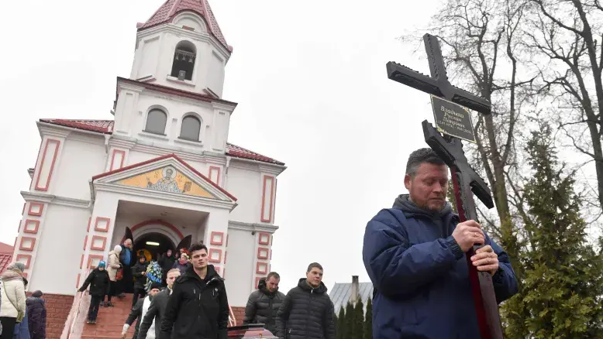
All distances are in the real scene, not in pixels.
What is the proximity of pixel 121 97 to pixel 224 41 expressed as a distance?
19.9 feet

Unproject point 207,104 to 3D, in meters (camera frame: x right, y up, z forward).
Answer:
(-4.14, 2.85, 21.30)

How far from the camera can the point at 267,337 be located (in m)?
6.28

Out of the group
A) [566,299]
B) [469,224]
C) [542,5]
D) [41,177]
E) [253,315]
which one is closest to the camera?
[469,224]

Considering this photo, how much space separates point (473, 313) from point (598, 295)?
559cm

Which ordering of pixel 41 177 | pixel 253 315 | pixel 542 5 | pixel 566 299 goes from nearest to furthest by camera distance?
pixel 566 299, pixel 253 315, pixel 542 5, pixel 41 177

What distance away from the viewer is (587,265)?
22.3 feet

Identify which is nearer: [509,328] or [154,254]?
[509,328]

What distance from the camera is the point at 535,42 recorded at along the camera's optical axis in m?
14.4

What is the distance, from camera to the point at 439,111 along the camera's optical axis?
8.22ft

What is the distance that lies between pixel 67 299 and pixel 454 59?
50.6ft

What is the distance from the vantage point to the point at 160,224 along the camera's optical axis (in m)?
19.2

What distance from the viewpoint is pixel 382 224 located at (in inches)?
94.9

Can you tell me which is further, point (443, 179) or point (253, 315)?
point (253, 315)

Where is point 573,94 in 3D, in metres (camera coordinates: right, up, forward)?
(7.79, 2.14, 13.66)

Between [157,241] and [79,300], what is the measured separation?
19.7 feet

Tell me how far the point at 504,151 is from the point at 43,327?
1279 cm

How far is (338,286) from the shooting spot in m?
49.0

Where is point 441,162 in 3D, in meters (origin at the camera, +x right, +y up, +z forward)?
(0.74, 0.04, 2.52)

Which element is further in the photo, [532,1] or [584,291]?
[532,1]

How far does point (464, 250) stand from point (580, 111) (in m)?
13.3

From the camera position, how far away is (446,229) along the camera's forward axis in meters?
2.58

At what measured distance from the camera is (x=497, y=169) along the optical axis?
13.7m
